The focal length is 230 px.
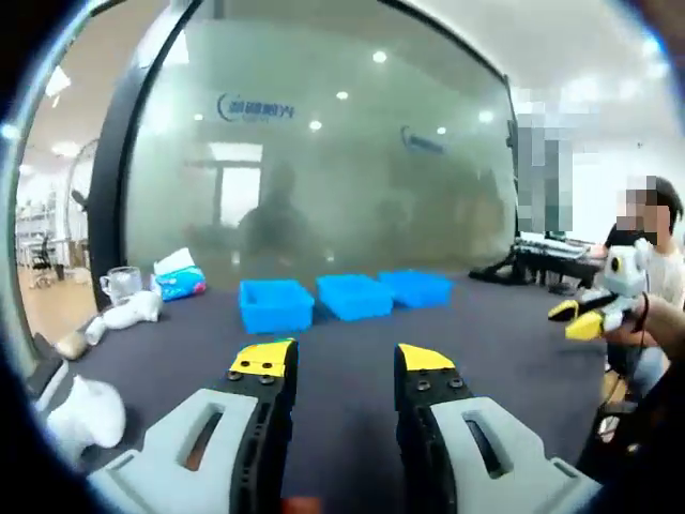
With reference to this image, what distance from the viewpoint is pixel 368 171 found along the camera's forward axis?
719 millimetres

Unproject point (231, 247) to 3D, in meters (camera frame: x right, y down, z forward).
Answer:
(-0.326, 0.000, 0.565)

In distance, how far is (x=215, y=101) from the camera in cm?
48.1

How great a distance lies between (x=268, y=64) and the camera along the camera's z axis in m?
0.525

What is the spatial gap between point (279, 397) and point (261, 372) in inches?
0.50

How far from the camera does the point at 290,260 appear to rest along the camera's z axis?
64.1 cm

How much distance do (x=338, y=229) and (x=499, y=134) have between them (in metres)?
1.222

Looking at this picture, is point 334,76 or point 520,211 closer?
point 334,76

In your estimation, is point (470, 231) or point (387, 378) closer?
point (387, 378)

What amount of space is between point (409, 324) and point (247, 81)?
0.790 metres

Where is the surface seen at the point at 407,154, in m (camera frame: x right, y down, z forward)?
(0.210, -0.345, 0.778)

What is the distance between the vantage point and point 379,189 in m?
0.741

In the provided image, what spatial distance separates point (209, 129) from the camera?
491 mm

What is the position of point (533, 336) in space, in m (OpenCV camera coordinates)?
(0.315, 0.153, 0.274)

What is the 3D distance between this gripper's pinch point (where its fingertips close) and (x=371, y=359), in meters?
0.184

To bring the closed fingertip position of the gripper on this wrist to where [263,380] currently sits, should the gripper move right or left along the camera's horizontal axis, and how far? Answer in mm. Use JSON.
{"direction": "left", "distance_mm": 28}

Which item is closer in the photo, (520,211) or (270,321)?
(270,321)

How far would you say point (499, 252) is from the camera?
3.677 feet

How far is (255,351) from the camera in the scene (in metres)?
0.084

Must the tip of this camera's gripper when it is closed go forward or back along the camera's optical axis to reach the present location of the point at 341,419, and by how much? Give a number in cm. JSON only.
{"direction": "forward", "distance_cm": 4.0}

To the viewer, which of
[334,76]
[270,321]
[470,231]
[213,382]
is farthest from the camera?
[470,231]

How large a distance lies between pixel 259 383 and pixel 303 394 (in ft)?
0.560

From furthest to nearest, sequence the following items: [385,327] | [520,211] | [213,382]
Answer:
[520,211] > [385,327] > [213,382]

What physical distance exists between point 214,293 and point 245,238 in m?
0.175

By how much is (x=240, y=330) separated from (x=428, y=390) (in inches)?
13.95

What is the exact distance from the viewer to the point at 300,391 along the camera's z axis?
0.203 metres

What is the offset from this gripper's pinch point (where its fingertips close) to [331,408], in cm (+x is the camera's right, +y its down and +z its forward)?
(-1.6, 10.5, 5.5)
